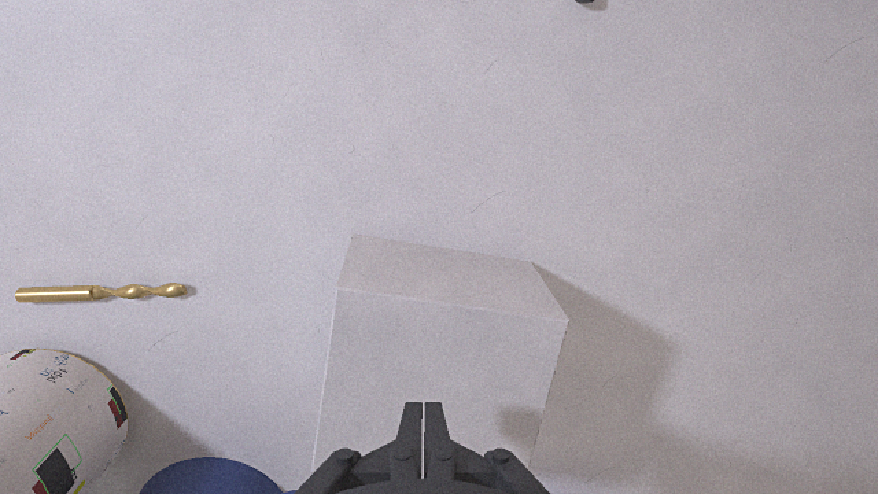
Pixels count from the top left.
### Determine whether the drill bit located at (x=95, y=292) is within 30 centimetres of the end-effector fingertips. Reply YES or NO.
YES.

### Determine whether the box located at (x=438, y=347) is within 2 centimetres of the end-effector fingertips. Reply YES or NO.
NO.

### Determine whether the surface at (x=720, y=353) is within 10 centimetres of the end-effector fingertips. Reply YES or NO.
NO.

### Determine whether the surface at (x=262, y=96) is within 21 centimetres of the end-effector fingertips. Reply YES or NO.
YES.

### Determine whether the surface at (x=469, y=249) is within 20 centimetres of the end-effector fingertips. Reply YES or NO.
YES.

